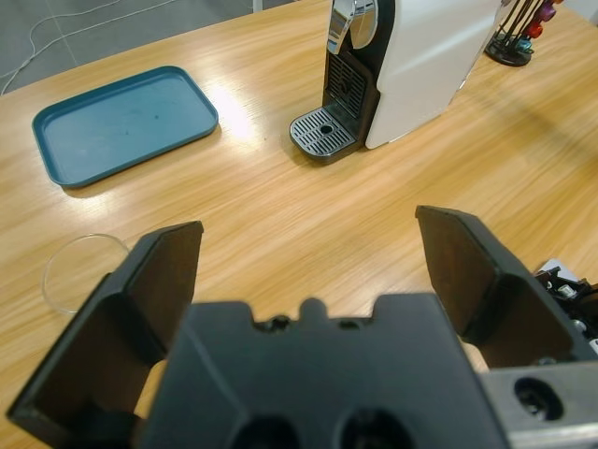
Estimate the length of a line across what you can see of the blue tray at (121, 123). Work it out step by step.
True size: about 24.4 cm
Opposite edges: (42, 155), (201, 92)
Size in pixels = sqrt((201 - 42)^2 + (155 - 92)^2) = 171 px
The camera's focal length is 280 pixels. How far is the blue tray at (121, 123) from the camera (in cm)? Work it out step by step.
Depth = focal length * true size / size in pixels = 280 * 24.4 / 171 = 40.0 cm
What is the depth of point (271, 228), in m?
0.363
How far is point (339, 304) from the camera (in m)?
0.327
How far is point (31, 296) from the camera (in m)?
0.305
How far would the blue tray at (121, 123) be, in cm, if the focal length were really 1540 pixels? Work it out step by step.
Depth = focal length * true size / size in pixels = 1540 * 24.4 / 171 = 219.7 cm
